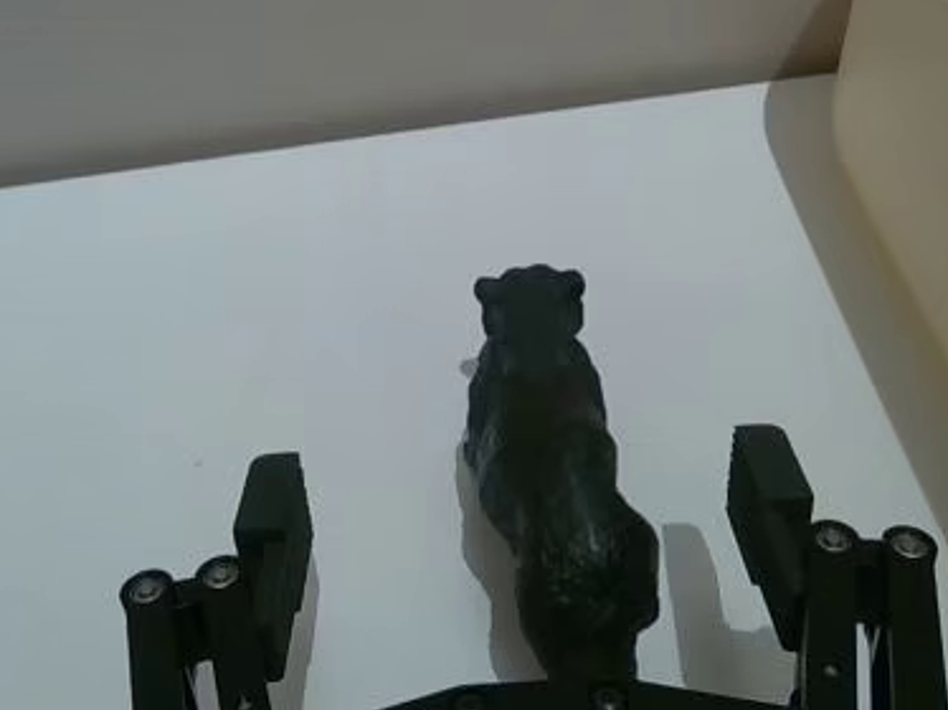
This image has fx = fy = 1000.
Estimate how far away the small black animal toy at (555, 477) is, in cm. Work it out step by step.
True size ≈ 2.4 cm
Edge pixels: (480, 499), (617, 461)
Apparent size = √((617 - 480)² + (499 - 461)²) = 142 px
Distance = focal length × true size / apparent size = 1000 × 2.4 / 142 = 16.9 cm
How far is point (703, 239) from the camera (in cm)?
24.7
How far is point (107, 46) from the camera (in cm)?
24.1
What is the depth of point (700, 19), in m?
0.269
